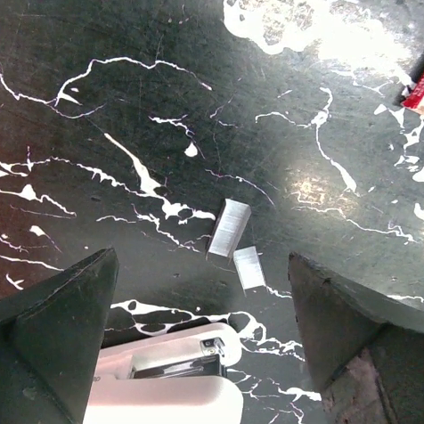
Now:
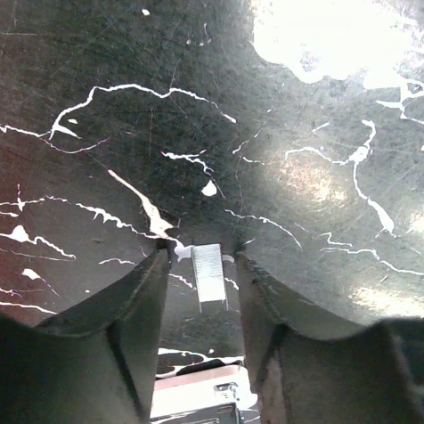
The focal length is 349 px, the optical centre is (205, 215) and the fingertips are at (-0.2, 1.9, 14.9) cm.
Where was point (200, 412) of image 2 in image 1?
[186, 363]
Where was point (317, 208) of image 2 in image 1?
[286, 168]
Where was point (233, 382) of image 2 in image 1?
[218, 337]
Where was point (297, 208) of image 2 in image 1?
[268, 168]
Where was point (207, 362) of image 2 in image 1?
[194, 319]
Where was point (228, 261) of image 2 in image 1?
[210, 219]
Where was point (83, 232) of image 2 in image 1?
[83, 190]
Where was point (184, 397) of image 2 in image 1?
[173, 351]
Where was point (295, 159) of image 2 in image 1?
[264, 123]
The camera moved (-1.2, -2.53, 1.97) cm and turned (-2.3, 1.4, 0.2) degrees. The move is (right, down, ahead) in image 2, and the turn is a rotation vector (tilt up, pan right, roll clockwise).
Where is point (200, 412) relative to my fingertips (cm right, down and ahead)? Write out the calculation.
Same point in image 1: (186, 363)
Lens distortion: small
With the camera's turn undone = (186, 363) rotated by (2.3, -1.4, -0.2) degrees = (178, 347)
Parallax in y = 347 - 412 = -65 px
Pixels from centre = 347 - 215 = 132 px
Depth = (focal length × move down - pixels from centre × move ahead) / parallax = (349 × (-2.53) - 132 × 1.97) / (-65) = (-882.97 - 260.04) / (-65) = -1143.01 / (-65) = 17.6 cm
Right of the camera = (x - centre x) × depth / focal length = (200 - 205) × 17.6 / 349 = -0.3 cm
Down from the camera = (y - centre y) × depth / focal length = (412 - 215) × 17.6 / 349 = 9.9 cm
Offset = (right, down, depth) - fingertips = (-0.3, 9.9, 17.6) - (-0.2, 1.9, 14.9) = (-0.1, 8.0, 2.7) cm
Between the fingers? no
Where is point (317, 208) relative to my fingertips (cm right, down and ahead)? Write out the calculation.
Same point in image 1: (286, 168)
Lens distortion: small
With the camera's turn undone = (286, 168) rotated by (2.3, -1.4, -0.2) degrees = (277, 154)
Parallax in y = 154 - 208 = -54 px
Pixels from centre = 154 - 215 = -61 px
Depth = (focal length × move down - pixels from centre × move ahead) / parallax = (349 × (-2.53) - (-61) × 1.97) / (-54) = (-882.97 - (-120.17)) / (-54) = -762.8 / (-54) = 14.1 cm
Right of the camera = (x - centre x) × depth / focal length = (317 - 205) × 14.1 / 349 = 4.5 cm
Down from the camera = (y - centre y) × depth / focal length = (208 - 215) × 14.1 / 349 = -0.3 cm
Offset = (right, down, depth) - fingertips = (4.5, -0.3, 14.1) - (-0.2, 1.9, 14.9) = (4.7, -2.2, -0.8) cm
Between the fingers? no
